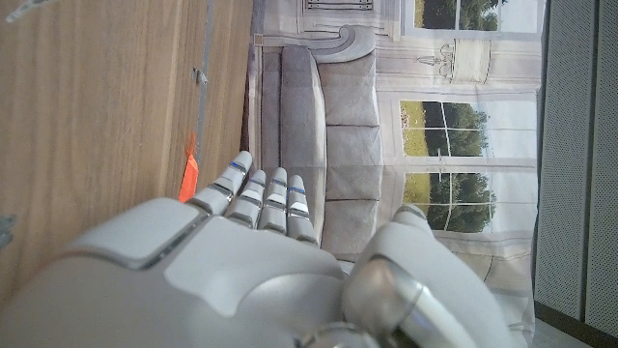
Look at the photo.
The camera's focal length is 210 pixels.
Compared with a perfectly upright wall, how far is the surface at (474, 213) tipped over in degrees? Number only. 1
